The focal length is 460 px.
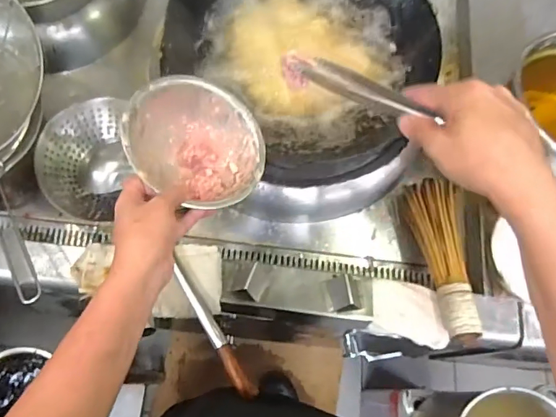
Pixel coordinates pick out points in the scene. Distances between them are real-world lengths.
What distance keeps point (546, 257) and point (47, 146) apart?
0.725 meters

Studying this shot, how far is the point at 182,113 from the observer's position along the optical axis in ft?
1.953

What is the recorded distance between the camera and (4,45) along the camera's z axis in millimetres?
716

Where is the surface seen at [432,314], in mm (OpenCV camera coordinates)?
(247, 175, 771)

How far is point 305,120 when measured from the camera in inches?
29.11

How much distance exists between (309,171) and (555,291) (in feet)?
1.530

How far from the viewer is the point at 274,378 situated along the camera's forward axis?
136.3cm

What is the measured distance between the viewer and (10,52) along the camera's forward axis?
72.1cm

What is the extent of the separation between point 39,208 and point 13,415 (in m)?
0.569

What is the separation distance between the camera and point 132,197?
18.23 inches

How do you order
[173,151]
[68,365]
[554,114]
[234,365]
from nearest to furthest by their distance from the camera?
1. [68,365]
2. [173,151]
3. [234,365]
4. [554,114]

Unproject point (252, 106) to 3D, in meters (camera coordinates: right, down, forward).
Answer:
(-0.045, -0.159, 0.737)

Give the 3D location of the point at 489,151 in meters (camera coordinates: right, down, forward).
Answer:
(0.156, -0.041, 0.367)

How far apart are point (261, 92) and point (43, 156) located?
0.380 metres

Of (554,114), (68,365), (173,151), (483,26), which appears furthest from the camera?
(483,26)

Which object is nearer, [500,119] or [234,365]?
[500,119]

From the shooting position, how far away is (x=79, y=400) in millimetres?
337

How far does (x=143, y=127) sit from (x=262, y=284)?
32.7 cm

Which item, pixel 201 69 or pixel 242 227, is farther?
pixel 242 227

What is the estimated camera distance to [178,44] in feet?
2.400

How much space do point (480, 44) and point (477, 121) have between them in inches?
27.56

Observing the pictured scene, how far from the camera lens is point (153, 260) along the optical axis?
0.418 metres
